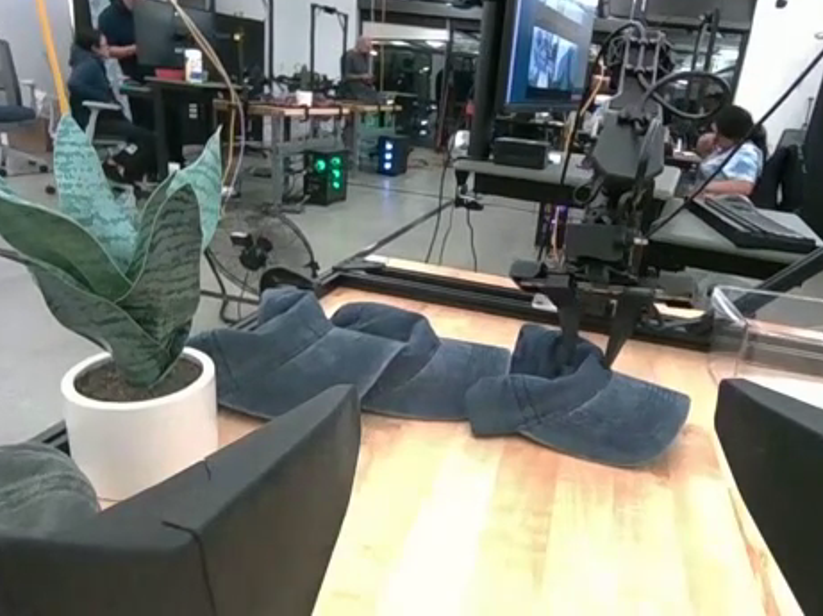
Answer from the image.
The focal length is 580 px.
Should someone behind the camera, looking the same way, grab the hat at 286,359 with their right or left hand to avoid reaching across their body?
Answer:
left
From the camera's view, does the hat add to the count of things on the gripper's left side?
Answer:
yes
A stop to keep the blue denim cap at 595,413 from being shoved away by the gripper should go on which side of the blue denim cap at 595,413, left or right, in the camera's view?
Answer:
right
